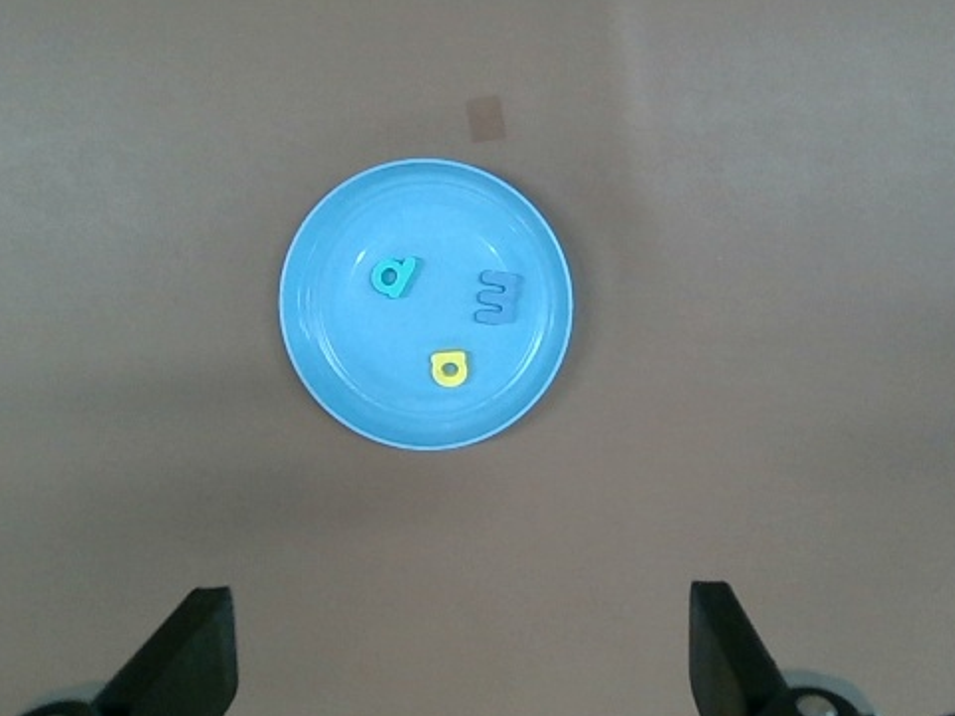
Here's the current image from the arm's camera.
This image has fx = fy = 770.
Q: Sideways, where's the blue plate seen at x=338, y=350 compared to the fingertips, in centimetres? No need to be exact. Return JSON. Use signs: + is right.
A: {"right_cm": -11}
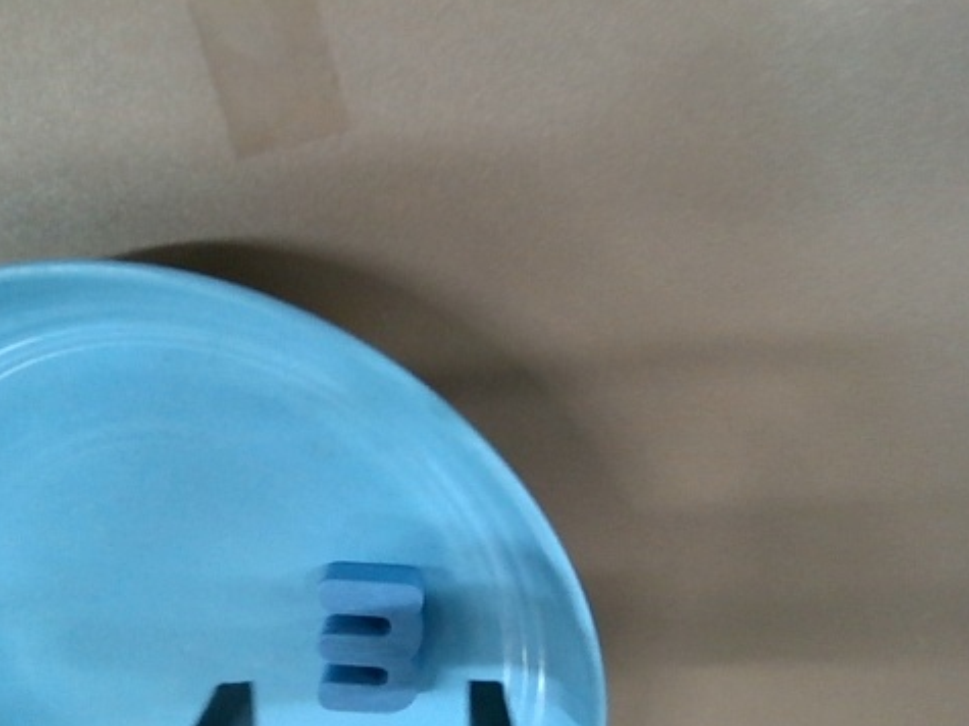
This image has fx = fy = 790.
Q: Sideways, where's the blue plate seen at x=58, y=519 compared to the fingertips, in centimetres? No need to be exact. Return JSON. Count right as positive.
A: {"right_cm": -7}
